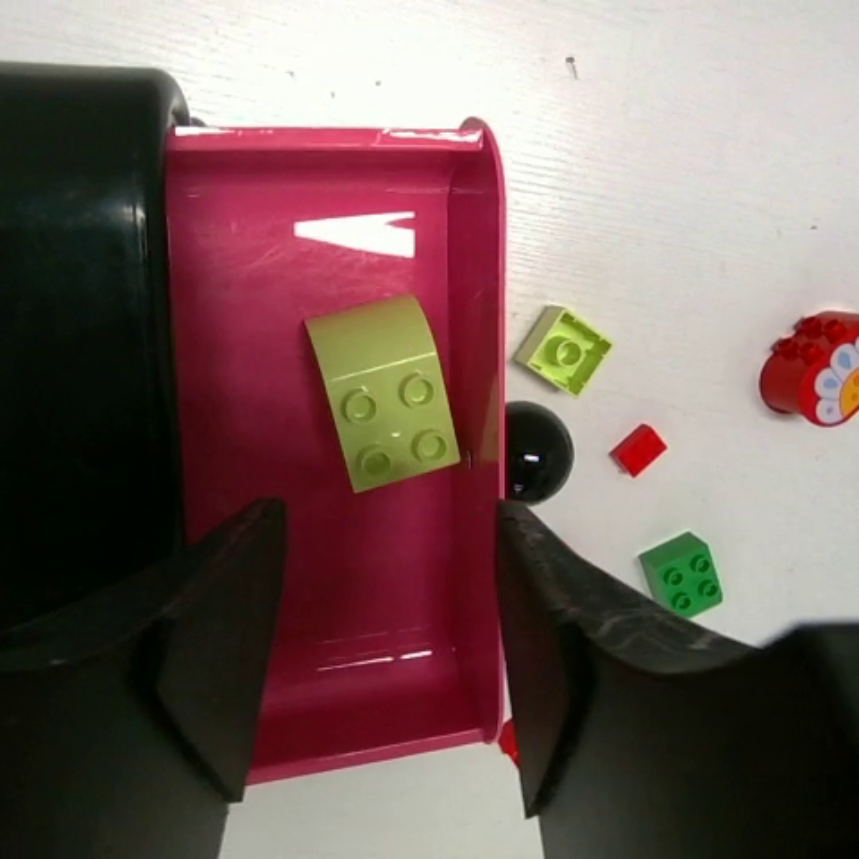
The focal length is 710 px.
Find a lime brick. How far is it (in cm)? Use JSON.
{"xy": [376, 349], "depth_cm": 18.5}
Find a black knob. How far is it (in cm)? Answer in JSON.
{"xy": [539, 446], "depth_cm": 19.3}
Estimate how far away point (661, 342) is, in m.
0.36
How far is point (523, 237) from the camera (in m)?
0.33
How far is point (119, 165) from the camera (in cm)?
13.6
